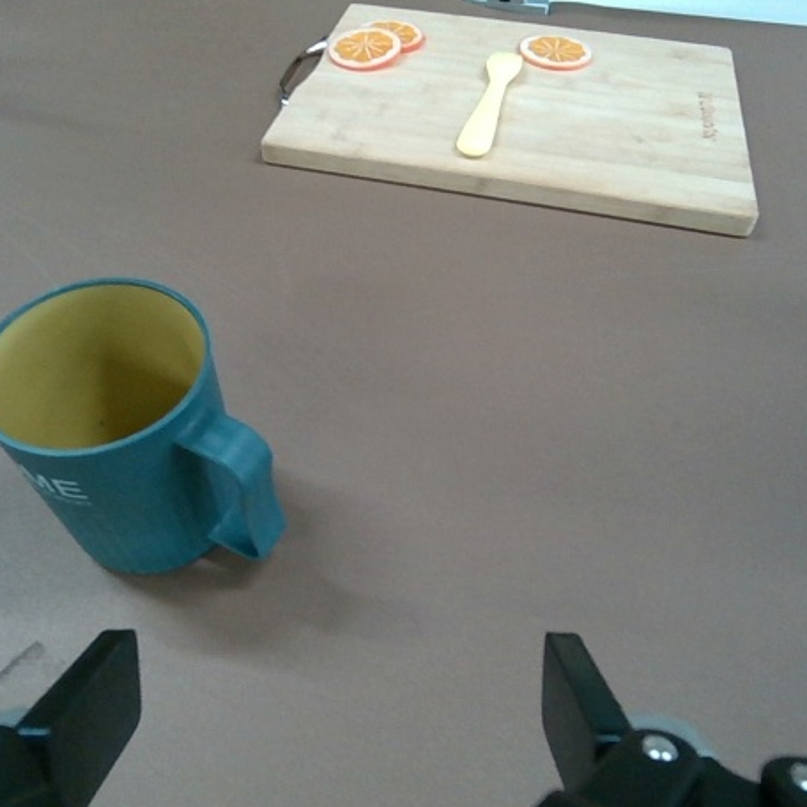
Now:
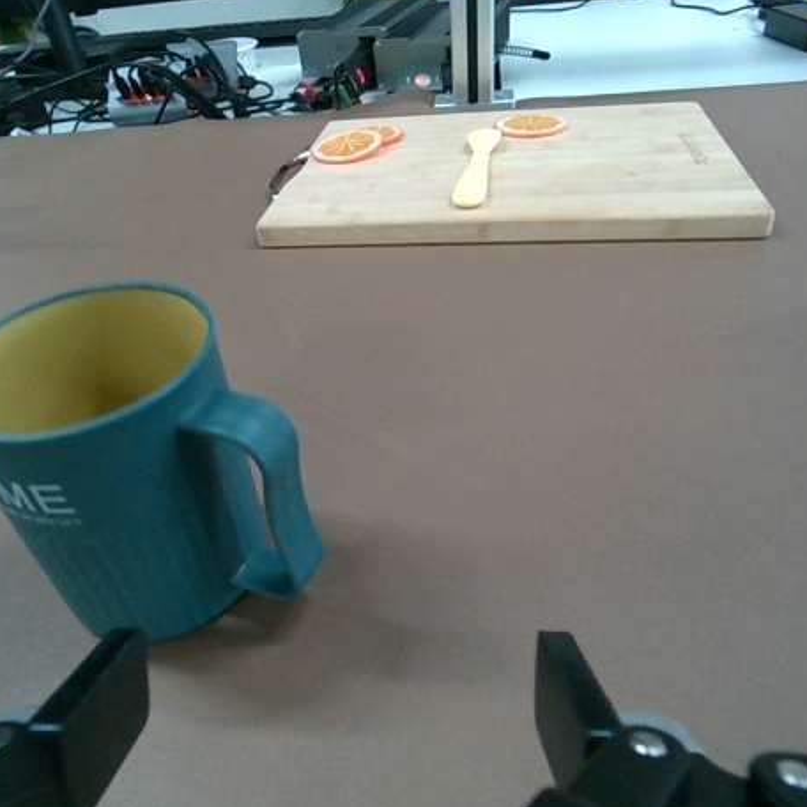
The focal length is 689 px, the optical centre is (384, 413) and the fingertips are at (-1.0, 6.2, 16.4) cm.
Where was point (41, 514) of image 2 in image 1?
[59, 495]
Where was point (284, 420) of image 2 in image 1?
[259, 441]
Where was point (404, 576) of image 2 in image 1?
[351, 543]
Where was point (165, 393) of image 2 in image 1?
[165, 423]
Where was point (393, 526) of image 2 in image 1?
[350, 494]
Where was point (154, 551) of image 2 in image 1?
[148, 522]
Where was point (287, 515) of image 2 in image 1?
[257, 509]
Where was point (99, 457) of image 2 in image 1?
[109, 467]
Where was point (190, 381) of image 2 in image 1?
[187, 409]
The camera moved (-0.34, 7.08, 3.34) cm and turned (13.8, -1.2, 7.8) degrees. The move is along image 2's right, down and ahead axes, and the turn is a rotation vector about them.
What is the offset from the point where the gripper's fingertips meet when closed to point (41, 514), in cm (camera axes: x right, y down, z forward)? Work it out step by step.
Match in image 1: (59, 495)
Lens distortion: small
With the camera's turn undone = (59, 495) rotated by (-13.8, 1.2, -7.8) degrees = (82, 716)
Disparity in y = 716 - 514 = 202 px
Pixels from centre = 716 - 413 = 303 px
Depth = (focal length * move down - pixels from centre * move ahead) / disparity = (689 * 7.08 - 303 * 3.34) / 202 = (4878.12 - 1012.02) / 202 = 3866.1 / 202 = 19.1 cm
Right of the camera = (x - centre x) * depth / focal length = (41 - 384) * 19.1 / 689 = -9.5 cm
Down from the camera = (y - centre y) * depth / focal length = (514 - 413) * 19.1 / 689 = 2.8 cm
Offset = (right, down, depth) - fingertips = (-9.5, 2.8, 19.1) - (-1.0, 6.2, 16.4) = (-8.5, -3.4, 2.7) cm
Between the fingers? no
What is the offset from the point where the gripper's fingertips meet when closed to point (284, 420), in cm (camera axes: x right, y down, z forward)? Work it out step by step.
Match in image 1: (259, 441)
Lens distortion: small
With the camera's turn undone = (259, 441) rotated by (-13.8, 1.2, -7.8) degrees = (286, 628)
Disparity in y = 628 - 420 = 208 px
Pixels from centre = 628 - 413 = 215 px
Depth = (focal length * move down - pixels from centre * move ahead) / disparity = (689 * 7.08 - 215 * 3.34) / 208 = (4878.12 - 718.1) / 208 = 4160.02 / 208 = 20.0 cm
Right of the camera = (x - centre x) * depth / focal length = (284 - 384) * 20.0 / 689 = -2.9 cm
Down from the camera = (y - centre y) * depth / focal length = (420 - 413) * 20.0 / 689 = 0.2 cm
Offset = (right, down, depth) - fingertips = (-2.9, 0.2, 20.0) - (-1.0, 6.2, 16.4) = (-1.9, -6.0, 3.6) cm
Between the fingers? no
